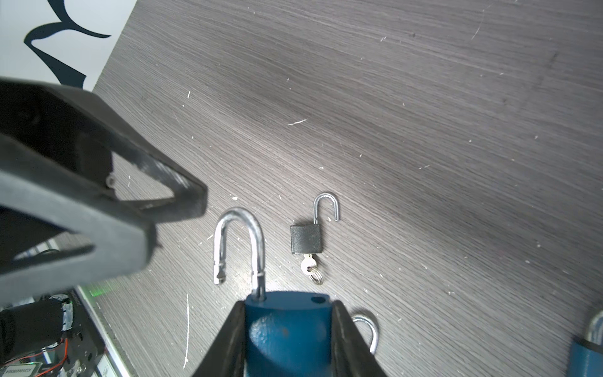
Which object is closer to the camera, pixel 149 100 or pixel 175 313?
pixel 175 313

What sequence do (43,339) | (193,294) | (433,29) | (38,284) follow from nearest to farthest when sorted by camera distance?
(38,284) < (433,29) < (193,294) < (43,339)

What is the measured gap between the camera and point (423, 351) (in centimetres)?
18.0

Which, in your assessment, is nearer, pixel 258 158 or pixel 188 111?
pixel 258 158

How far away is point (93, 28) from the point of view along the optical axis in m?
0.429

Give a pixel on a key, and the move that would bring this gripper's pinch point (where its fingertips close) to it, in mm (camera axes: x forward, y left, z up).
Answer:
(310, 265), offset (123, -24, -22)

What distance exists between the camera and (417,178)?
0.658ft

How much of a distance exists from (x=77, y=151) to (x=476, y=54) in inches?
12.21

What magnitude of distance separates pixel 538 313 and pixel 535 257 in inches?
1.53

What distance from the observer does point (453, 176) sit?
0.191 m

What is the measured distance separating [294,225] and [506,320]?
0.607 feet

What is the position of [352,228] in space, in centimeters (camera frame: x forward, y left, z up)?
(21.4, -6.6, -3.6)

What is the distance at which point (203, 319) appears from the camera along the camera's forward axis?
0.260 metres

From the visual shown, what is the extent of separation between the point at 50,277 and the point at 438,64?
29.9cm

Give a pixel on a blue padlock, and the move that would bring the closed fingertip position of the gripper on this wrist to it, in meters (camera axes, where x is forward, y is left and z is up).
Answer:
(286, 333), offset (-0.016, -0.001, 0.001)

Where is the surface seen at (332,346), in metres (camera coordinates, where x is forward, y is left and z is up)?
(0.080, -0.017, -0.056)

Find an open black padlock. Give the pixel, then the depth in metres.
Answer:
[306,239], 0.217 metres

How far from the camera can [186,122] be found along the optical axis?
31.8 cm

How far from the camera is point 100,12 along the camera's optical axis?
16.79 inches

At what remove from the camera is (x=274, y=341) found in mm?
78
